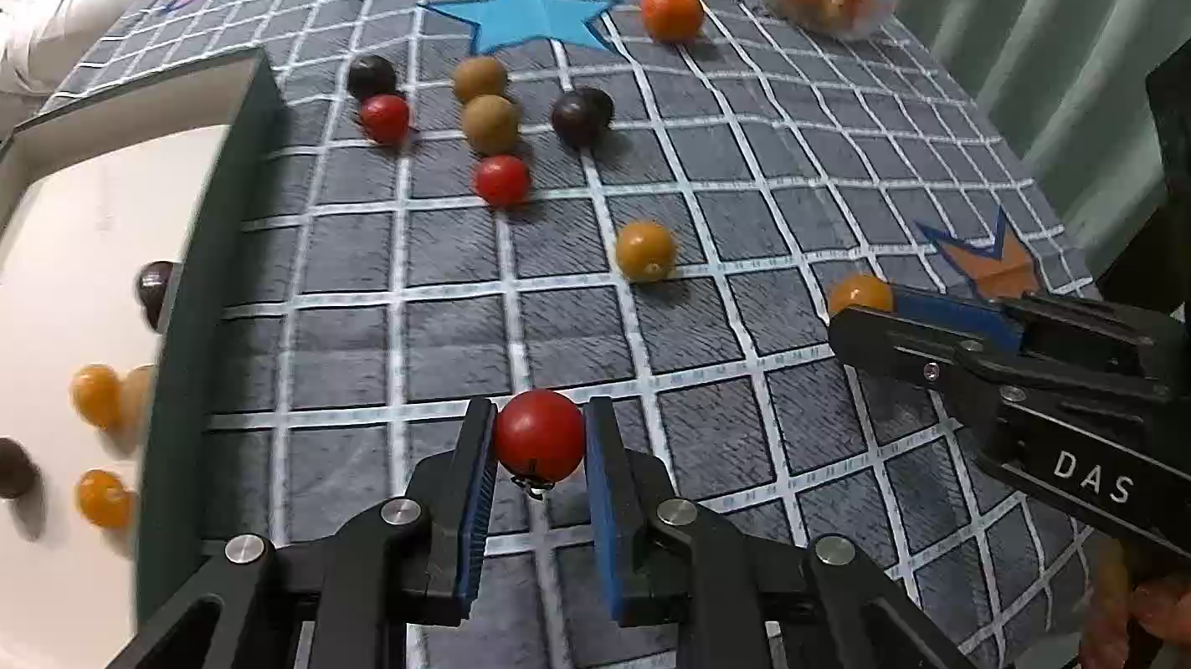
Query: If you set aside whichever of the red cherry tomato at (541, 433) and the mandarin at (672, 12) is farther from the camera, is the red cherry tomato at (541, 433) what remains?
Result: Yes.
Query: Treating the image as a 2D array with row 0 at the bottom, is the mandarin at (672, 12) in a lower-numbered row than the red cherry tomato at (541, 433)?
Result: No.
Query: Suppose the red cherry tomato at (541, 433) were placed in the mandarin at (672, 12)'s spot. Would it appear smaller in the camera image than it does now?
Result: Yes.
